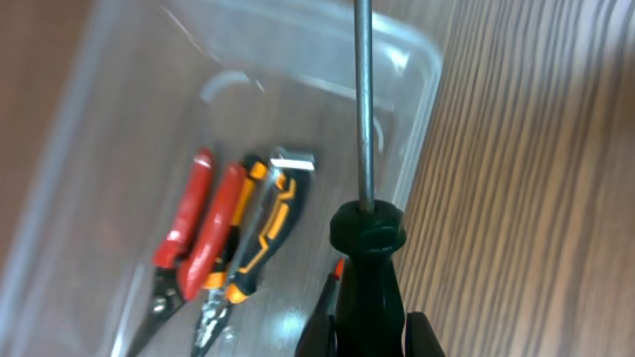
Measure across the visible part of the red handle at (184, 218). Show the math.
Actual span: about 8.9 cm
Edge pixels: (164, 267), (212, 154)
Span in the image = sqrt((212 - 164)^2 + (267 - 154)^2) = 123 px
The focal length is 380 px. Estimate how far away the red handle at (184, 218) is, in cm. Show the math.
Depth = focal length * actual span / span in the image = 380 * 8.9 / 123 = 27.5 cm
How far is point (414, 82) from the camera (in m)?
0.298
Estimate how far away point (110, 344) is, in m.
0.288
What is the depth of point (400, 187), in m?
0.296
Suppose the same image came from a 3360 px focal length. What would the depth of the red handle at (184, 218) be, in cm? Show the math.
Depth = focal length * actual span / span in the image = 3360 * 8.9 / 123 = 243.1 cm
